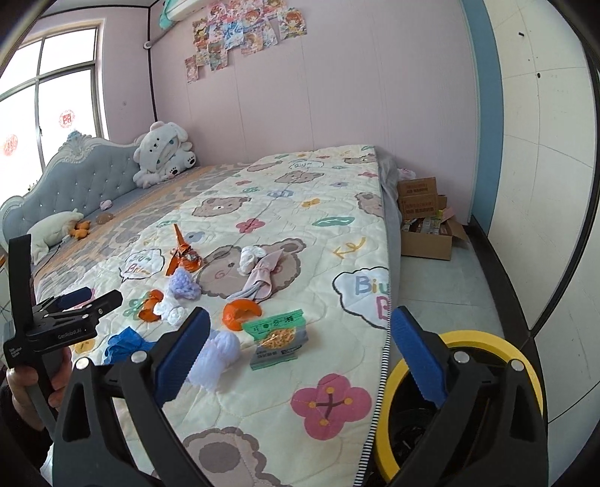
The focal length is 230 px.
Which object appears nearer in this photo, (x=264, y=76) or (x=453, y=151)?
(x=453, y=151)

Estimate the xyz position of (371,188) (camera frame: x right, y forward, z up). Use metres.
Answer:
(0.252, 0.788, 0.198)

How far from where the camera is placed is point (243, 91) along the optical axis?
1.534 meters

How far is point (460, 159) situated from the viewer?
124.1 cm

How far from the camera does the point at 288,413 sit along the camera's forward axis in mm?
201

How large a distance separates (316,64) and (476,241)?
1.657 meters

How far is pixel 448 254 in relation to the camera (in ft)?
4.058

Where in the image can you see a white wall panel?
(544, 187)

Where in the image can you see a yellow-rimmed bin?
(405, 419)

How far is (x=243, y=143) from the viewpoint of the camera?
179.7 centimetres

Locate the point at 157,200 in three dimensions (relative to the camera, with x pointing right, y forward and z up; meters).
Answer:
(-0.912, 1.240, 0.267)

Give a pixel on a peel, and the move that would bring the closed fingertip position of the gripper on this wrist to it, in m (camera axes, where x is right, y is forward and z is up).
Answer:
(240, 313), offset (-0.090, 0.188, -0.066)

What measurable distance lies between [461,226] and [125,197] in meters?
2.702

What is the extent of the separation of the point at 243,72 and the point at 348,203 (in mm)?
1584

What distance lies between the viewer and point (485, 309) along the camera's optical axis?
86.5 cm

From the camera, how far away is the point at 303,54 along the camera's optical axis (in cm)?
123.6

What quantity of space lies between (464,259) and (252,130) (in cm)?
185.1

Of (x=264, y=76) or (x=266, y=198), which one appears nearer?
(x=266, y=198)

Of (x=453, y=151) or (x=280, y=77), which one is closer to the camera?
(x=453, y=151)

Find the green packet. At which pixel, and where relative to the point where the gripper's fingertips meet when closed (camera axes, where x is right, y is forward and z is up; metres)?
(278, 337), offset (-0.027, 0.114, -0.070)

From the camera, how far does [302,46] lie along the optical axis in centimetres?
120.0
